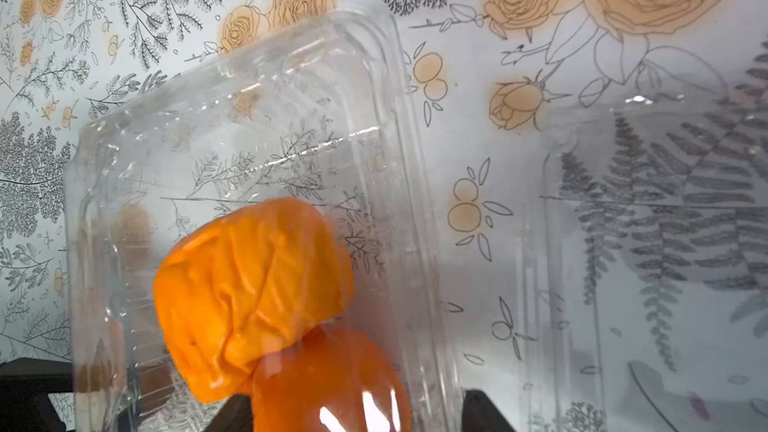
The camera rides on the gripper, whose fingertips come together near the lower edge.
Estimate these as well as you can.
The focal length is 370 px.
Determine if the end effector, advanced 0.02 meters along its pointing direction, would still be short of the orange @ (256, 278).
yes
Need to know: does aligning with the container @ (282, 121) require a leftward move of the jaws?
yes
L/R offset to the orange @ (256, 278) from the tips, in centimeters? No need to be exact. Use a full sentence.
The side offset from the fingertips to the orange @ (256, 278) works out to 3 centimeters to the left.
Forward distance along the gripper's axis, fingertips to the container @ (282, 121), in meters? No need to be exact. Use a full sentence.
Projected onto the approach axis, the distance from the fingertips to the container @ (282, 121) comes to 0.13 meters.
